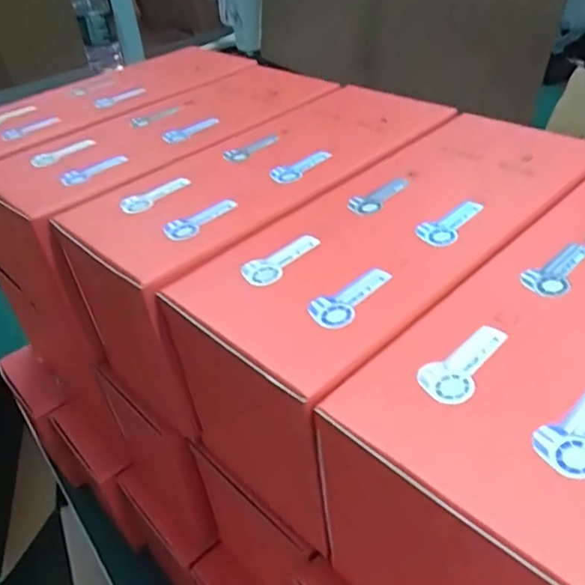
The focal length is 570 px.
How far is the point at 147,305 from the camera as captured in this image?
0.203 m

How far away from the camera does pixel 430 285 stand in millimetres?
182

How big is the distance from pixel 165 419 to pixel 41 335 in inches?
6.53

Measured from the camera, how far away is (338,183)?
238 mm

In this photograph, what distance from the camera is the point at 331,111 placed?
0.296m

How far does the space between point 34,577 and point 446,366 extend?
1242 mm

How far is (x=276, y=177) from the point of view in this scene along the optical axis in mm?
242

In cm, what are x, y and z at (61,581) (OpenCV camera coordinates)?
(-45.6, 57.0, 113.5)

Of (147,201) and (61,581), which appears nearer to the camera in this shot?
(147,201)

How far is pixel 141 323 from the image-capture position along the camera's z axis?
0.708ft

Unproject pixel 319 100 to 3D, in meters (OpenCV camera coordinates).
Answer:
(0.015, -0.104, 0.307)

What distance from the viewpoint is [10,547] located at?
85.3 centimetres

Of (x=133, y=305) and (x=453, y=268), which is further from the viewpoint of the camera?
(x=133, y=305)

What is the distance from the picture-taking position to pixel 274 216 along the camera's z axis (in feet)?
0.728

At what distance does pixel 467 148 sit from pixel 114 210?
0.155 metres

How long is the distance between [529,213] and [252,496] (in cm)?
15.3

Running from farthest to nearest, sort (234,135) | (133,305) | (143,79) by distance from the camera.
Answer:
(143,79) → (234,135) → (133,305)

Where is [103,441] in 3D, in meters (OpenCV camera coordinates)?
(-0.117, 0.092, 0.355)

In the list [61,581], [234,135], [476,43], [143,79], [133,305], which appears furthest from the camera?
[61,581]

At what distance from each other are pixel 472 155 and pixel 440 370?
12.5cm

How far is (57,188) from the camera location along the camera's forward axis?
25.9 cm

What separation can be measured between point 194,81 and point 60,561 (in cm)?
111.3

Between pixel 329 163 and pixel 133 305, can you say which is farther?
pixel 329 163
